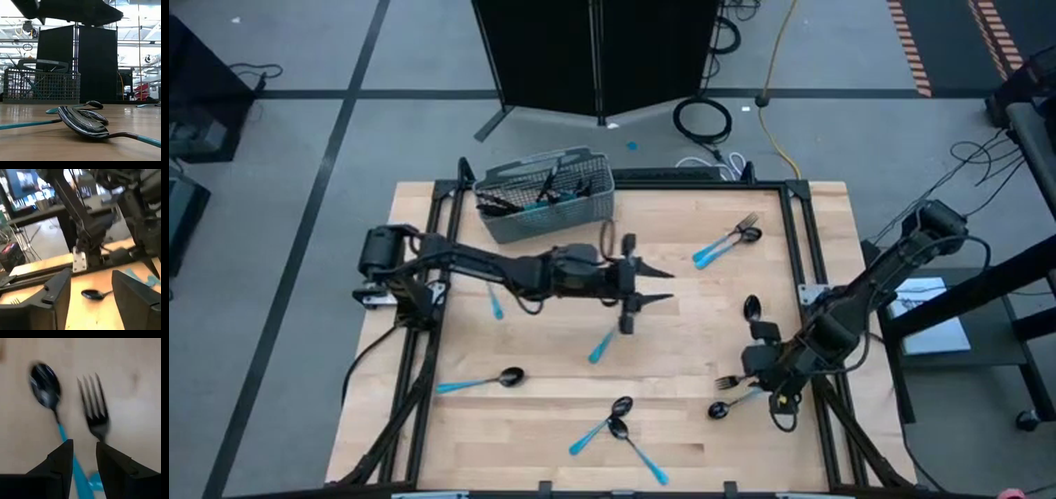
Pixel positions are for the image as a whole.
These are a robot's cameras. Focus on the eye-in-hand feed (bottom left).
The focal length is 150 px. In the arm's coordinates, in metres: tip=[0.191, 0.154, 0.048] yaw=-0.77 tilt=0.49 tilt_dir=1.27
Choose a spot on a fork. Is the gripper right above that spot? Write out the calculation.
Fork: at (93, 405)
Spot straight below the gripper: (93, 439)
Error right in the image ≈ 0.001 m
Error up in the image ≈ 0.038 m
Image right, in the arm's axes = (cos(yaw), sin(yaw)) = (cos(-0.77), sin(-0.77)) = (0.718, -0.696)
Image up, in the arm's axes = (-sin(yaw), cos(yaw)) = (0.696, 0.718)
Move = error right × image right + error up × image up = 0.001 × (0.718, -0.696) + 0.038 × (0.696, 0.718) = (0.027, 0.027) m
Target = tip + move = (0.191, 0.154) + (0.027, 0.027) = (0.218, 0.181) m
Distance to move = √(0.027² + 0.027²) = 0.038 m
Lined up (within 0.02 m)? 0.038 ≥ 0.02, so no
